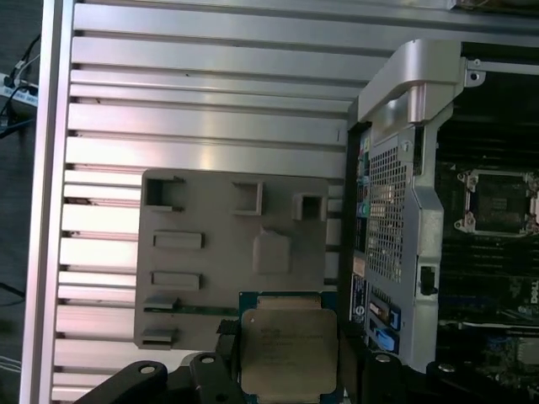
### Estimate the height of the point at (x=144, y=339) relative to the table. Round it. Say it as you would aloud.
one inch

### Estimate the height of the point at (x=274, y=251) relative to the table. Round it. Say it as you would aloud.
six inches

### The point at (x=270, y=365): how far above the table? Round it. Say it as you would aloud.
ten inches

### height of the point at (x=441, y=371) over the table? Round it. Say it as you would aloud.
twelve inches

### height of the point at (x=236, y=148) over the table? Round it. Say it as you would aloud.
zero inches

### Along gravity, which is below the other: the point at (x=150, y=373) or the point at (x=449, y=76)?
the point at (x=449, y=76)

